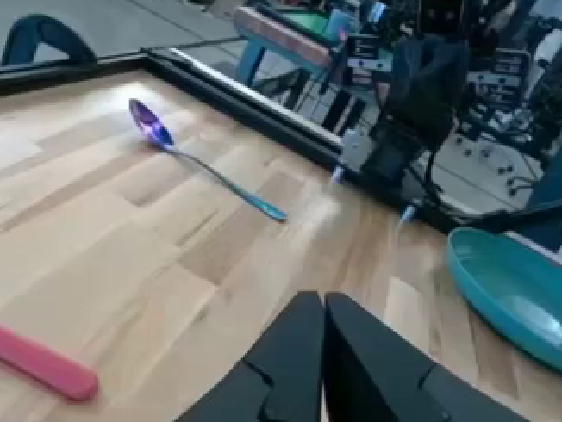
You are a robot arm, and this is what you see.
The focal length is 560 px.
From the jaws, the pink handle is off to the left as seen in the photo.
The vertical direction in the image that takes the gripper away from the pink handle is up.
